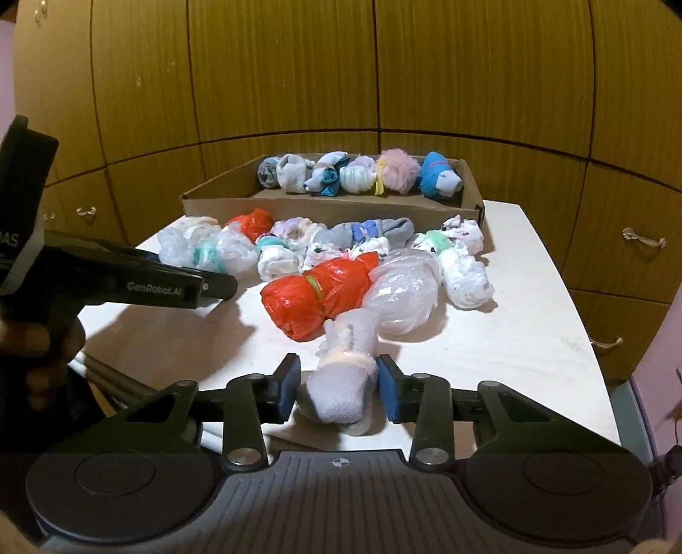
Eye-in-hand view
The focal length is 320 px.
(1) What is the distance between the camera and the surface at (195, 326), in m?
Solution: It's about 0.209 metres away.
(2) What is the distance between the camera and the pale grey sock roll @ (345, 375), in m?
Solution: It's about 0.119 metres away.
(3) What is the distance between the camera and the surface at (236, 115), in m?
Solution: It's about 0.453 metres away.
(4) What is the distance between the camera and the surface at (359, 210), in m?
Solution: It's about 0.256 metres away.
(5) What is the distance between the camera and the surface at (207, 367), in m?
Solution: It's about 0.177 metres away.
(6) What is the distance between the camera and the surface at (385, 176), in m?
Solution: It's about 0.377 metres away.
